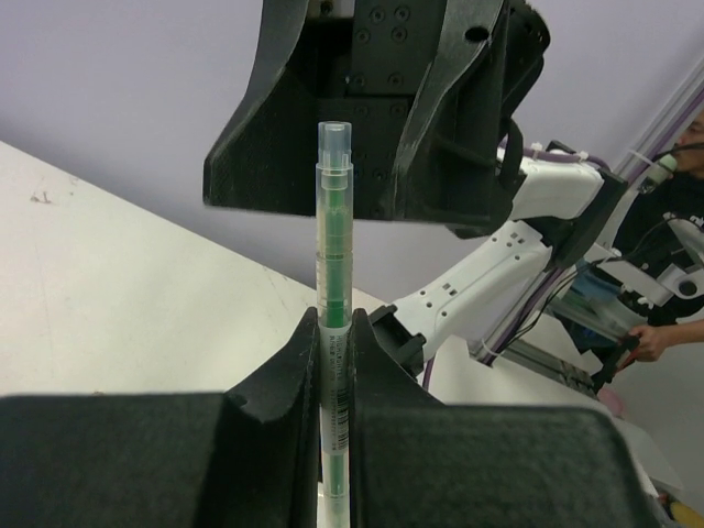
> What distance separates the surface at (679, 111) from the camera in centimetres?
around 57.9 centimetres
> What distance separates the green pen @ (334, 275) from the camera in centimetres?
around 11.4 centimetres
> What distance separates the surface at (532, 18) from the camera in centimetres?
around 22.4 centimetres
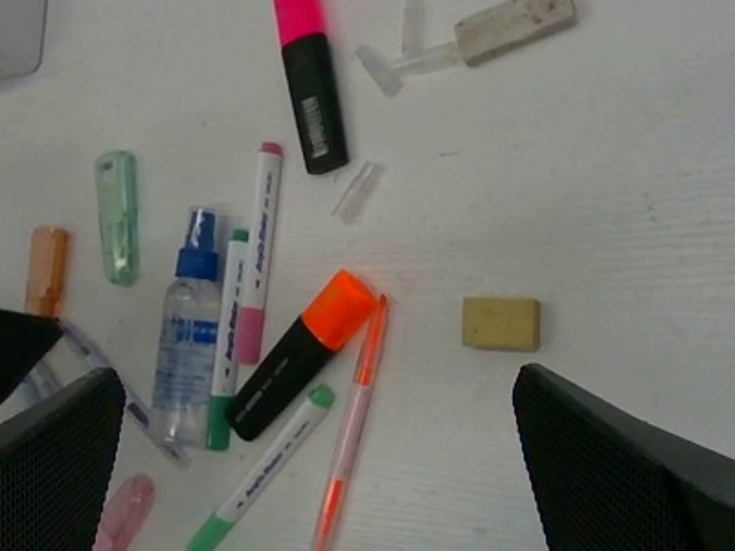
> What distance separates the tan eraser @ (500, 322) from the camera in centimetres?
around 32.0 centimetres
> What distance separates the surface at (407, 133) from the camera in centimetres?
around 36.5 centimetres
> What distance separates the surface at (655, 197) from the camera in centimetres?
around 30.8 centimetres
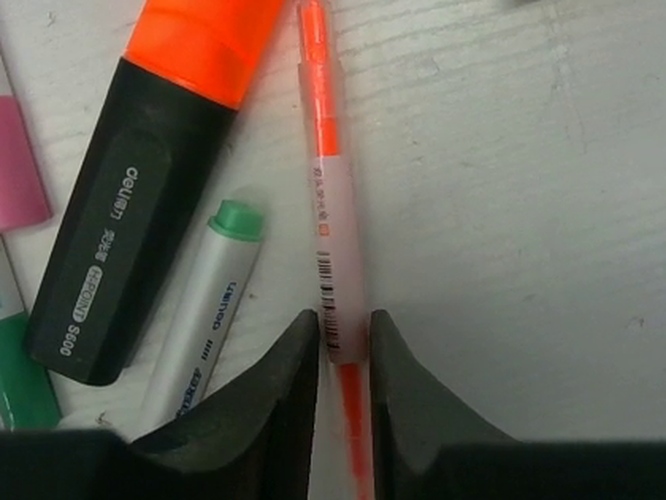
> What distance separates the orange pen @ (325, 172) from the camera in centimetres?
around 13.8 centimetres
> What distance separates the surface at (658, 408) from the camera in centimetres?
around 14.8 centimetres
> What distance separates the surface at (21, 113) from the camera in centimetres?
around 15.0 centimetres
